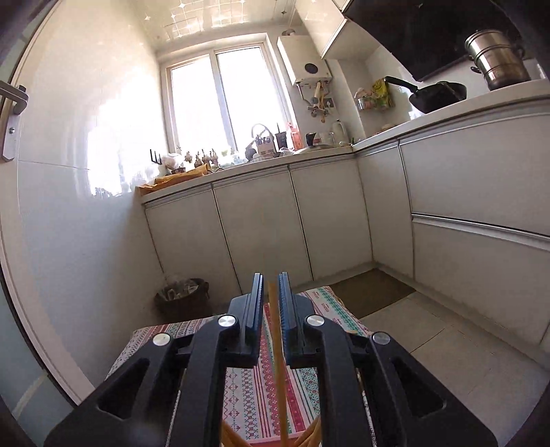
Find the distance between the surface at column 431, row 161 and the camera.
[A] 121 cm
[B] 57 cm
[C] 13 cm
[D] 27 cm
[B]
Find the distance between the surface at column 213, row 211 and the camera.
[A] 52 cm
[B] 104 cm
[B]
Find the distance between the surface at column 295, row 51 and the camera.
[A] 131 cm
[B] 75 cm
[A]
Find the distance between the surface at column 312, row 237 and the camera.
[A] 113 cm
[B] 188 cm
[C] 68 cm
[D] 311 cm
[A]
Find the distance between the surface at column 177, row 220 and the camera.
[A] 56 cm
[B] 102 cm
[B]
